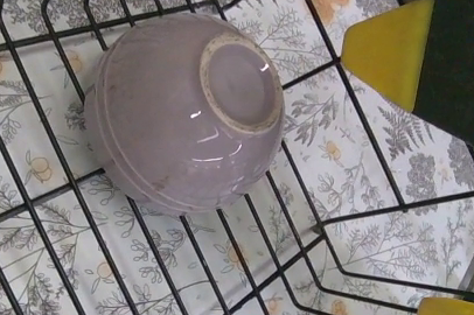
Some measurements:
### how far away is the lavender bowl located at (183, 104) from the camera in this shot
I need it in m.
0.208

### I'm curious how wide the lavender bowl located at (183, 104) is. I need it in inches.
3.9

